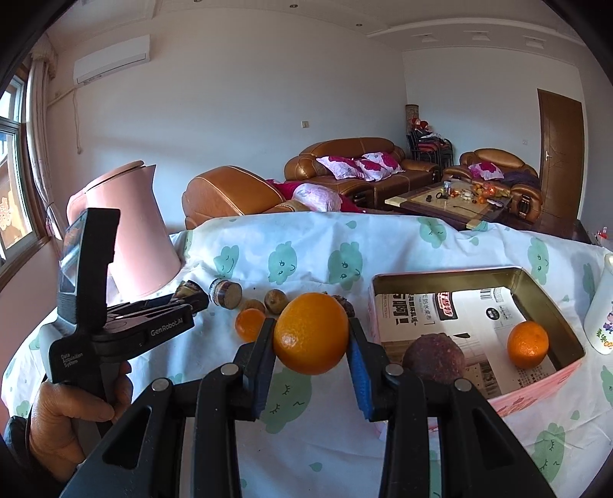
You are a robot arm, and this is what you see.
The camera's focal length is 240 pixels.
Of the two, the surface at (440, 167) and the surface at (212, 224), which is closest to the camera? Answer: the surface at (212, 224)
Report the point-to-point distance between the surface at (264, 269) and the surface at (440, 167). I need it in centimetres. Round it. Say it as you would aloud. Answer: three hundred ninety centimetres
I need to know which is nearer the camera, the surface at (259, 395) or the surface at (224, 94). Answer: the surface at (259, 395)
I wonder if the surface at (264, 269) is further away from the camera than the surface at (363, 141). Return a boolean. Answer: false
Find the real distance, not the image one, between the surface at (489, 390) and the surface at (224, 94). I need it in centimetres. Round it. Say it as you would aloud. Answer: two hundred seventy-one centimetres
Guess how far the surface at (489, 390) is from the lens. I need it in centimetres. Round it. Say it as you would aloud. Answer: thirteen centimetres
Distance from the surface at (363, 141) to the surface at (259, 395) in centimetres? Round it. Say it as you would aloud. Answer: three hundred thirty-eight centimetres
